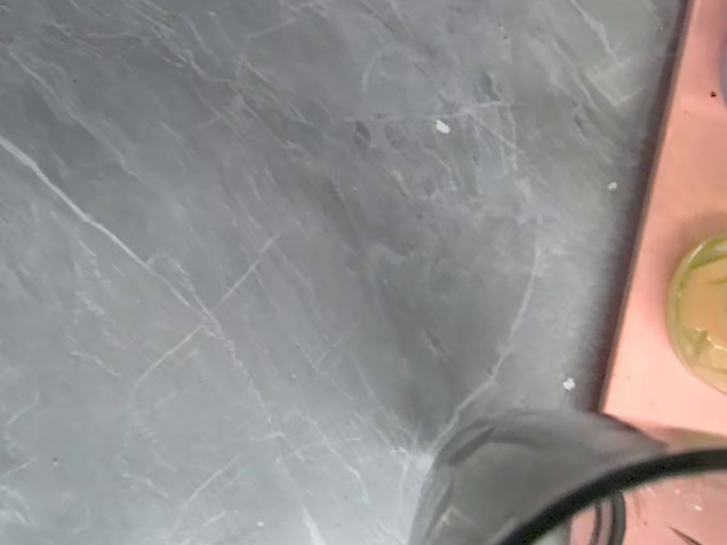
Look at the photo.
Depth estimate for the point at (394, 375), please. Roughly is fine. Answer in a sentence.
The distance from the camera to the point at (394, 375) is 27cm.
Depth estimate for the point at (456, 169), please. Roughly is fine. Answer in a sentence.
The distance from the camera to the point at (456, 169) is 28cm.
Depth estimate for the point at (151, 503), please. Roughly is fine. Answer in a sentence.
The distance from the camera to the point at (151, 503) is 27cm.
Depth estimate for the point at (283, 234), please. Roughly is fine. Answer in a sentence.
The distance from the camera to the point at (283, 234) is 27cm.
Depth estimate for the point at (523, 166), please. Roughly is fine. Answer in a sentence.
The distance from the camera to the point at (523, 166) is 28cm.
